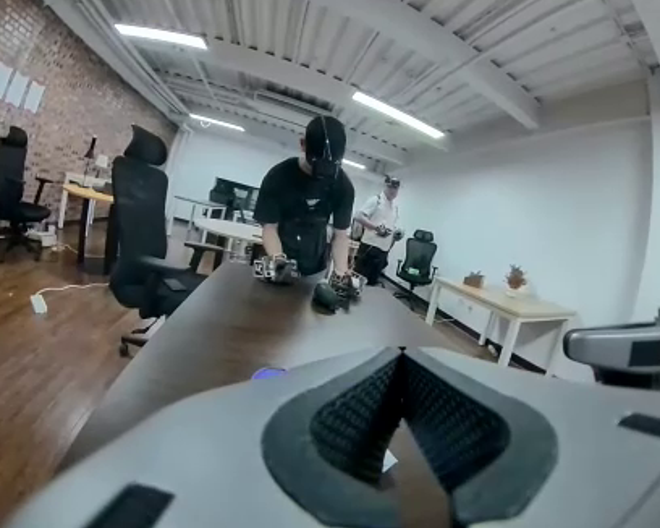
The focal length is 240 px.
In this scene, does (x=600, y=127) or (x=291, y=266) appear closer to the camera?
(x=291, y=266)

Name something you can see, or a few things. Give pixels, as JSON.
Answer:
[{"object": "lid", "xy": [269, 373]}]

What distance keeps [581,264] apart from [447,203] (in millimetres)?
2290

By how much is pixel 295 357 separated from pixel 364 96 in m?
2.614

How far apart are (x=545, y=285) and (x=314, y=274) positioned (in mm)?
2336

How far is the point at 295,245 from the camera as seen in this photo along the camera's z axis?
1.238 meters

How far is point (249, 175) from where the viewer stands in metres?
5.558

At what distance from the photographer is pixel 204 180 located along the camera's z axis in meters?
5.396

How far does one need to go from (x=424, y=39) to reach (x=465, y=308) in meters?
3.249

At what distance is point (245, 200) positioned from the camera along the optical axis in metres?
5.861

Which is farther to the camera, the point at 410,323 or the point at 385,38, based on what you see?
the point at 385,38

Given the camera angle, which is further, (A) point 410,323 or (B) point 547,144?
(B) point 547,144

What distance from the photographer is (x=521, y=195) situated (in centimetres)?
219.5

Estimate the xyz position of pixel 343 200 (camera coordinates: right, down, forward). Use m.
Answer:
(0.061, -0.315, 1.193)

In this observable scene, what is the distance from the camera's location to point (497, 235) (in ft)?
8.404

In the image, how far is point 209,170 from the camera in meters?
5.346

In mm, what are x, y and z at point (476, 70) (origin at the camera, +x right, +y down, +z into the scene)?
(1268, -1794, 1544)

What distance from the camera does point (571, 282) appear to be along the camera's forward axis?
5.329 ft
